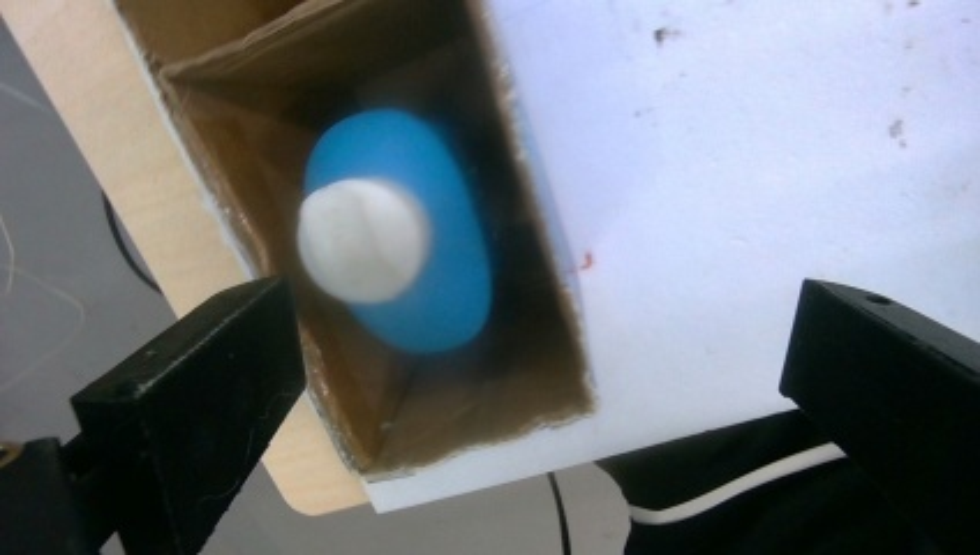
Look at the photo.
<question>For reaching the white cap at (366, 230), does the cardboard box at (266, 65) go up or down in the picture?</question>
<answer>down</answer>
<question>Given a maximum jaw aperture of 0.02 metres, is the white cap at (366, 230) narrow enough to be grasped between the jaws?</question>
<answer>no</answer>
